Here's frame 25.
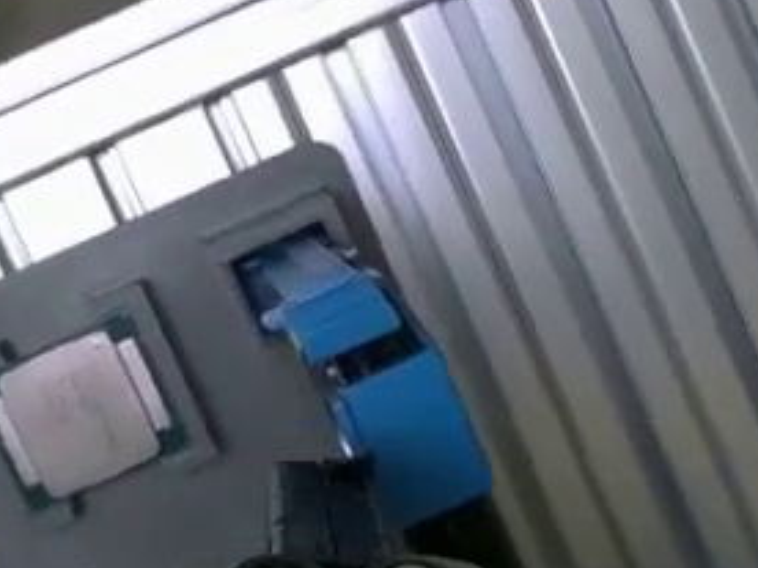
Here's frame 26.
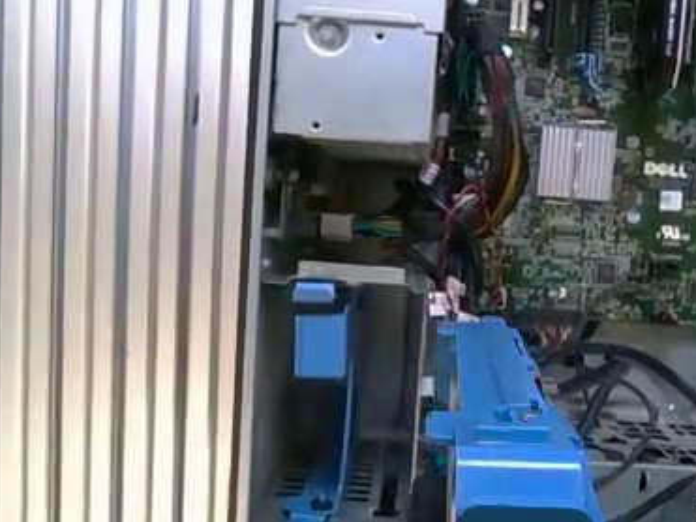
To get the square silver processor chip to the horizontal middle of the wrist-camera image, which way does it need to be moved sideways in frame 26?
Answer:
left
